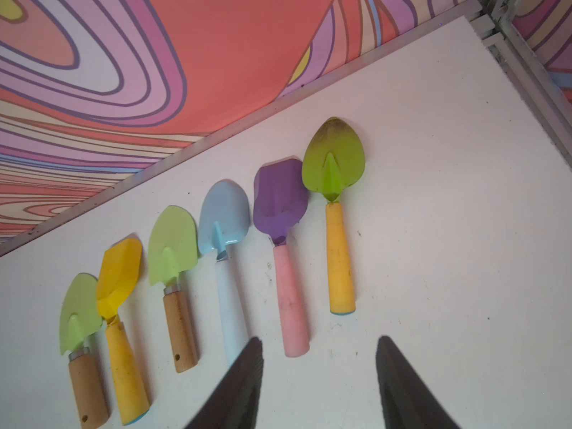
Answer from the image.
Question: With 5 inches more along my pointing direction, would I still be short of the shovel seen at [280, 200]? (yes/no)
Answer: yes

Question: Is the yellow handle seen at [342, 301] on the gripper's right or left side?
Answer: right

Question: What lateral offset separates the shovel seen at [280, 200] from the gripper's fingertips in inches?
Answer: left by 1.7 inches

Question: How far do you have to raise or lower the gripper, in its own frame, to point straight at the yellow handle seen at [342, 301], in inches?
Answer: down by 3.3 inches

